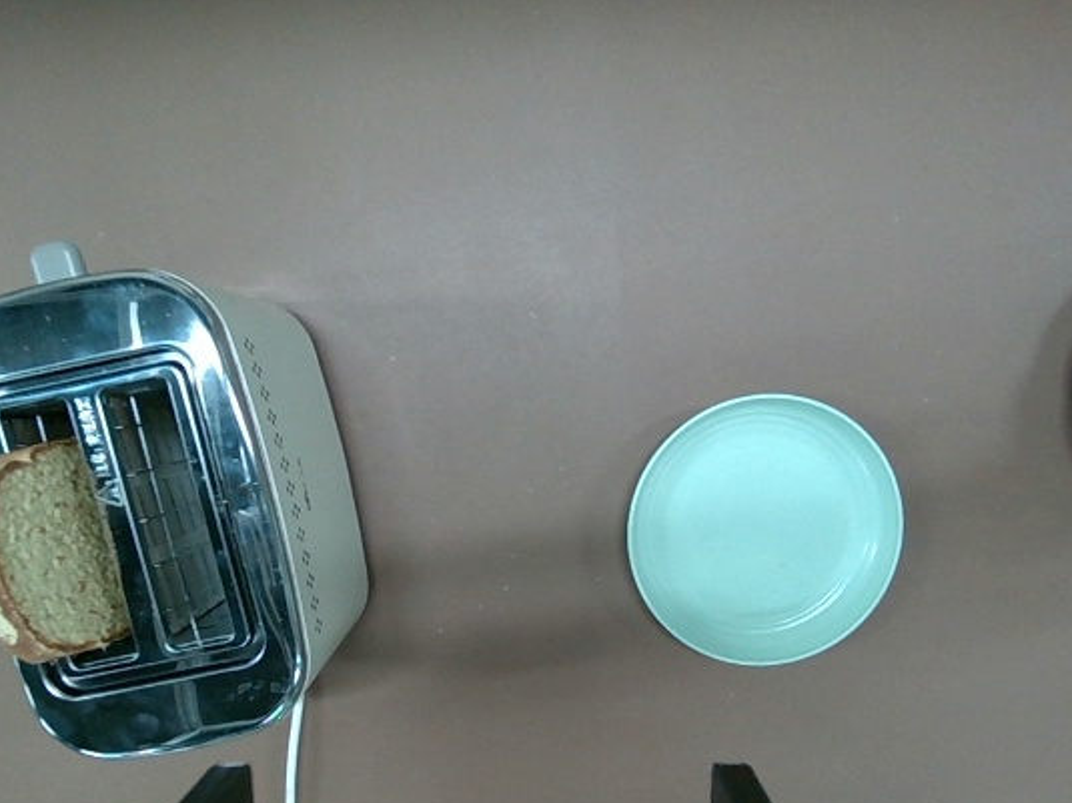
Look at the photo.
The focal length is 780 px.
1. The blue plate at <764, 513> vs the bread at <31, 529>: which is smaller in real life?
The bread.
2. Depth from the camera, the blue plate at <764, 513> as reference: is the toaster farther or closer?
Closer.
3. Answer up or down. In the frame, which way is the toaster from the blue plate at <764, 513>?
Up.
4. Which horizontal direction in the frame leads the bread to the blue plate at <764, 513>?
Right.
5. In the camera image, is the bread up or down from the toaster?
Down.
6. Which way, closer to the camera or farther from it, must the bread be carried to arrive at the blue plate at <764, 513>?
Farther.
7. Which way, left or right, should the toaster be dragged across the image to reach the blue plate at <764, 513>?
Right.
